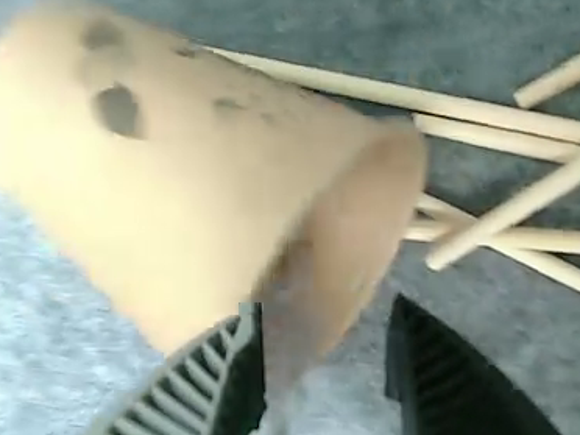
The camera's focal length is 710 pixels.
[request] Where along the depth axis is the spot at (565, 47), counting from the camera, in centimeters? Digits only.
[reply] 17.4
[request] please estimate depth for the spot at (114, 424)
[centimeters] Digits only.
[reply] 10.1
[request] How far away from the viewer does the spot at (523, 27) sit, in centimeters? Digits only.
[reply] 17.4
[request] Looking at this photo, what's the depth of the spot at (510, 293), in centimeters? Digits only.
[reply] 19.1
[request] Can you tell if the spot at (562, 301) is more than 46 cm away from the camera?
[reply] No.
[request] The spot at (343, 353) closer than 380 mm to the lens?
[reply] Yes.
